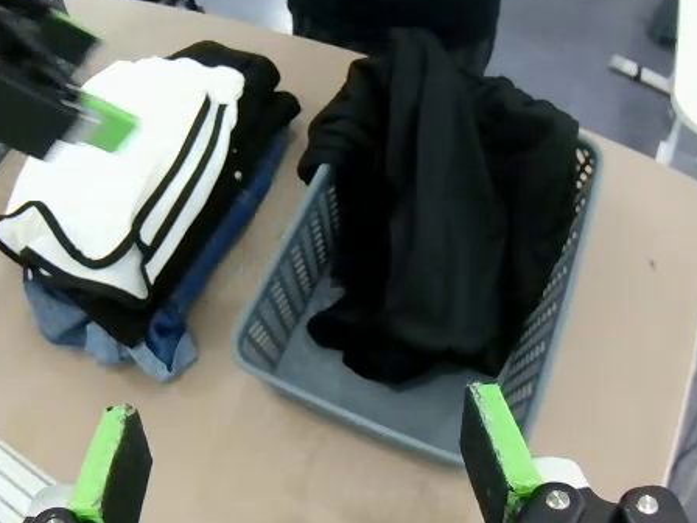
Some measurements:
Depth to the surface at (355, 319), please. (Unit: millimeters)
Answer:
Approx. 489 millimeters.
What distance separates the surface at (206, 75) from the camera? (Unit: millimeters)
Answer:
Approx. 542 millimeters.
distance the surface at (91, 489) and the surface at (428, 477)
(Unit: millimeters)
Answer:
Approx. 418 millimeters.
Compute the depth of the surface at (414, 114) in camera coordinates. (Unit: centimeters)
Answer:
Approx. 46.6 centimeters.
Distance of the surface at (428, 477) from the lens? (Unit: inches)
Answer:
Approx. 18.5 inches.
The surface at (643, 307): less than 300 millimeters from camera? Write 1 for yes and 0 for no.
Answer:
0
